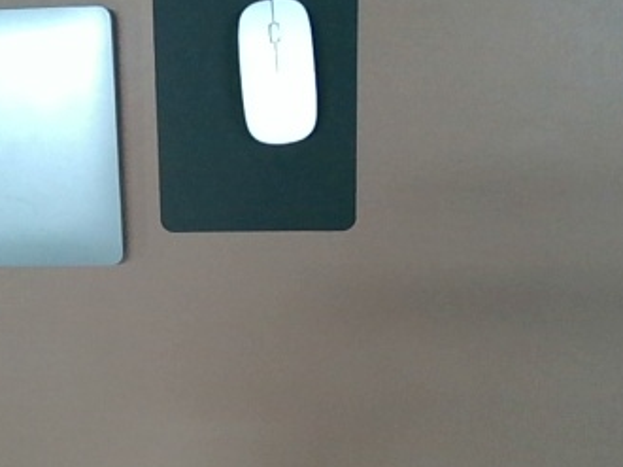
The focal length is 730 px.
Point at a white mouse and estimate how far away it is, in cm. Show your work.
Location: (276, 59)
Endpoints: (240, 74), (313, 68)
Span in the image = sqrt((313 - 240)**2 + (74 - 68)**2) = 73 px
Physical span ~ 5.8 cm
Distance from the camera = focal length * physical span / span in the image = 730 * 5.8 / 73 = 58.0 cm
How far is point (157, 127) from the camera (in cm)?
60.9
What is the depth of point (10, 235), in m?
0.629
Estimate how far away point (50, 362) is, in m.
0.656
